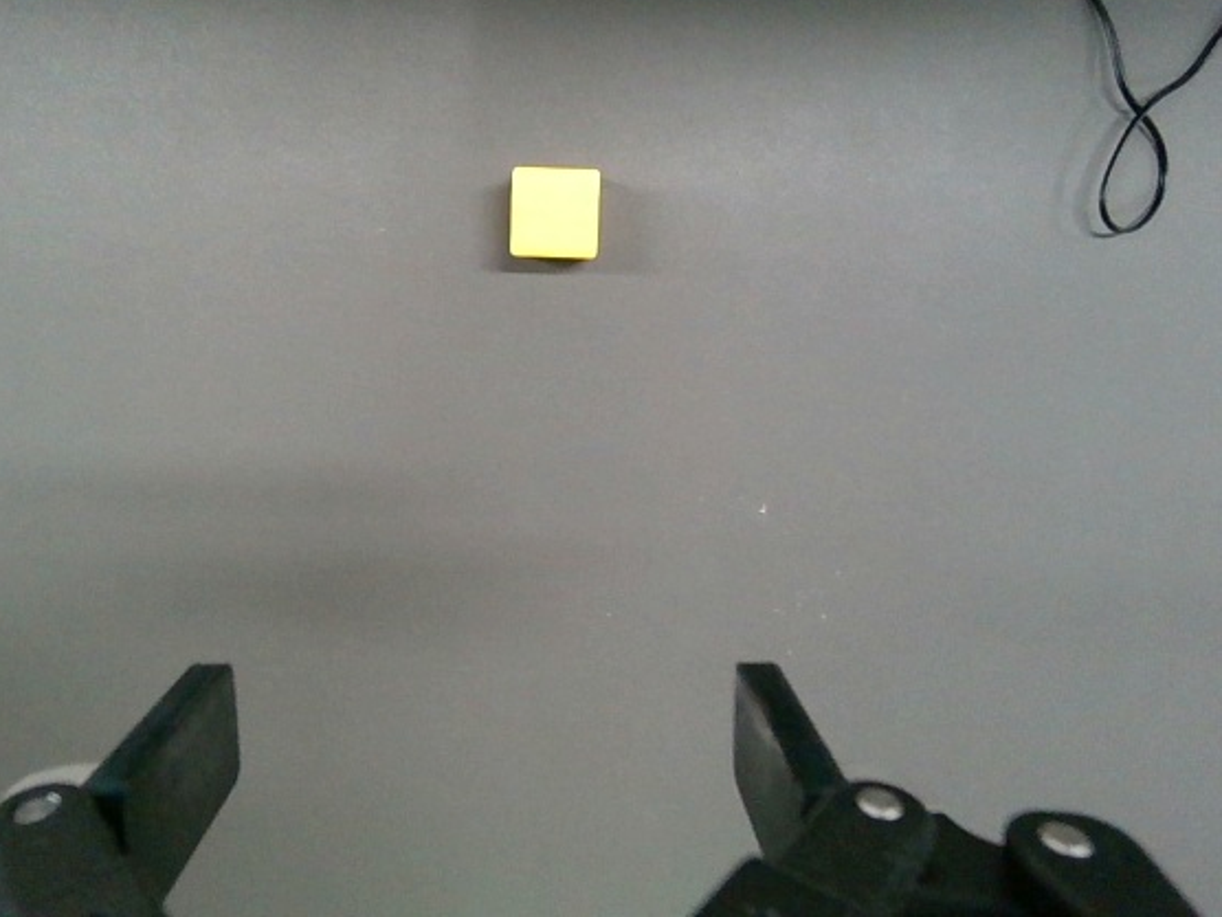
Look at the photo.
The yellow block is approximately 5.0 cm in width.
